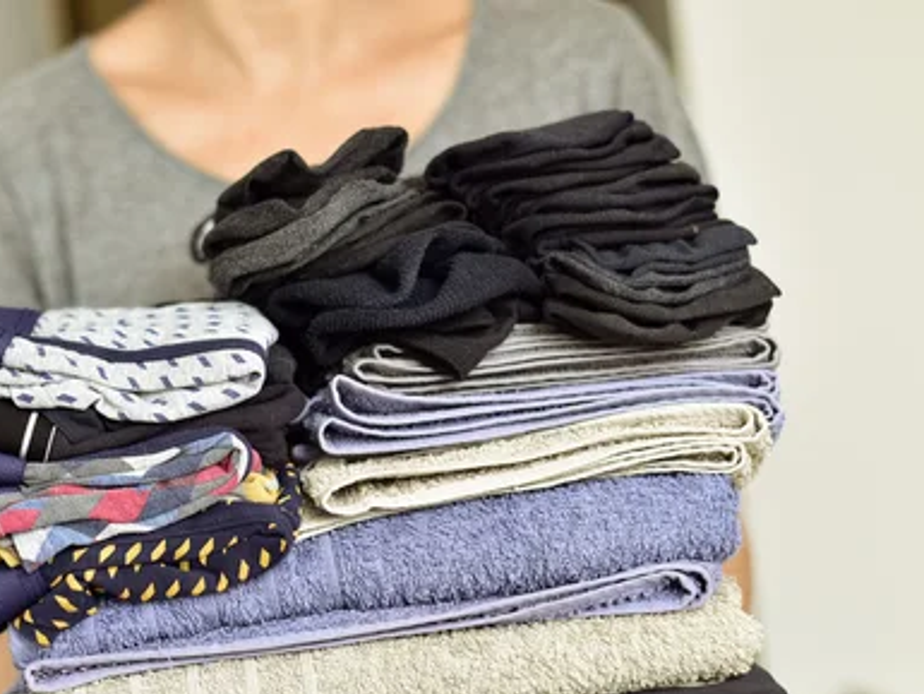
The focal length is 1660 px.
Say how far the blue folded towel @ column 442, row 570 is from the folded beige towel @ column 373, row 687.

A straight line from the blue folded towel @ column 442, row 570 to the folded beige towel @ column 373, row 687 would be 61 millimetres long.

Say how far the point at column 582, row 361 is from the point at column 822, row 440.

A straight line from the point at column 582, row 361 to the point at column 822, row 440 would be 707 millimetres long.

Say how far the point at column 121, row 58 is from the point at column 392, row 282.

A straight line from the point at column 121, row 58 to the point at column 392, row 282 would be 344 millimetres long.

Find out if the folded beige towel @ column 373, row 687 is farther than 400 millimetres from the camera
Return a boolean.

true

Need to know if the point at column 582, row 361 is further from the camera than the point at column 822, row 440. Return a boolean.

false

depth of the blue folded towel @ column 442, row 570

In camera coordinates, the blue folded towel @ column 442, row 570 has a depth of 740 millimetres.

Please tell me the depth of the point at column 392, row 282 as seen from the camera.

From the viewpoint of this photo, the point at column 392, row 282 is 745 millimetres away.

